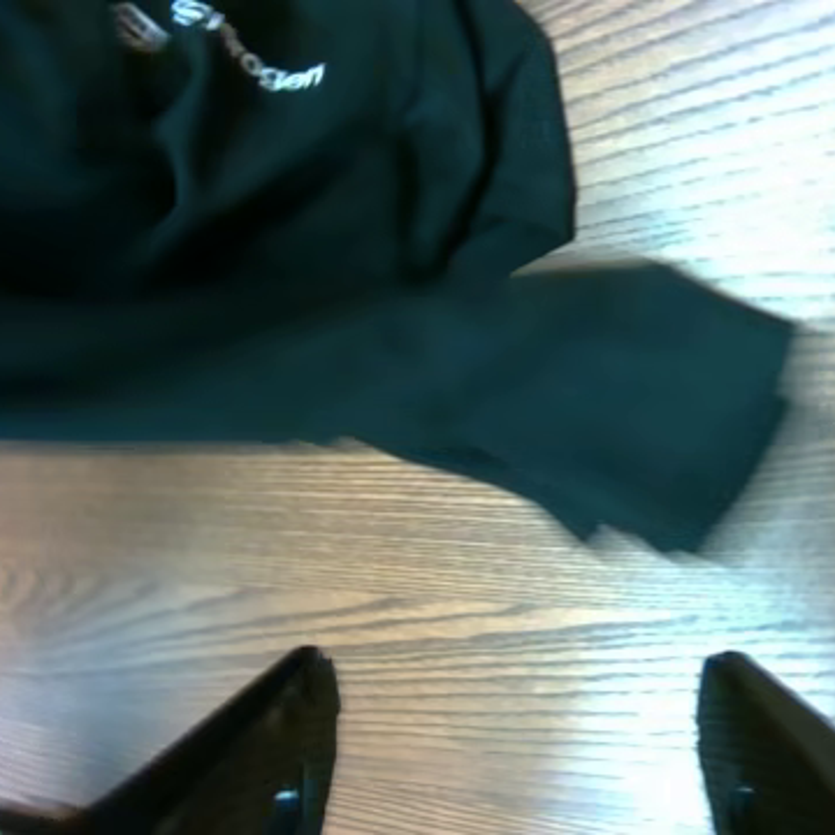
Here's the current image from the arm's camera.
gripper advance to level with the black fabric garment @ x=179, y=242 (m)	0.290
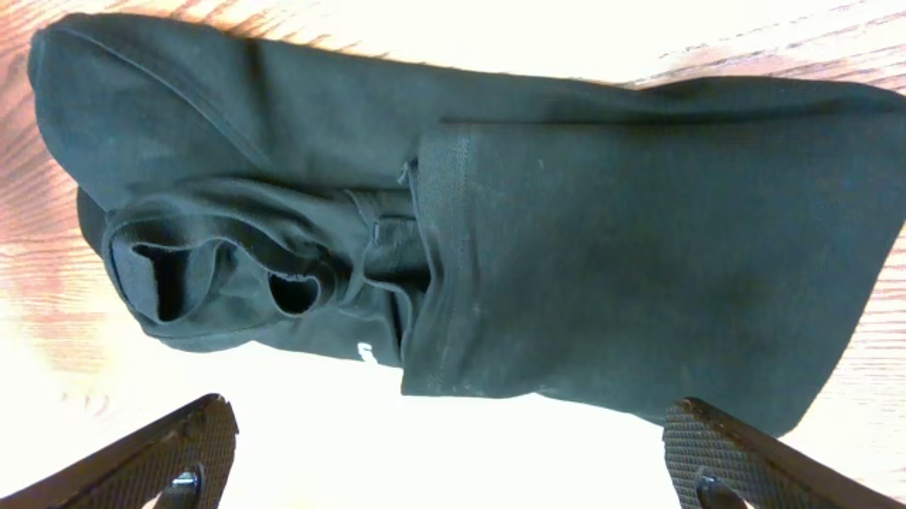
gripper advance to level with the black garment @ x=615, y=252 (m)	0.116
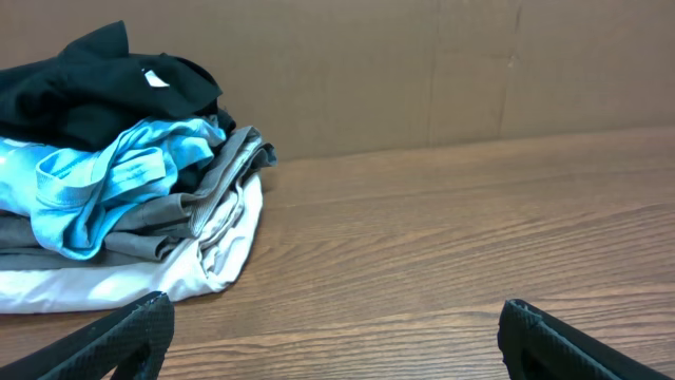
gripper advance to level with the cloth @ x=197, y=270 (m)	0.188
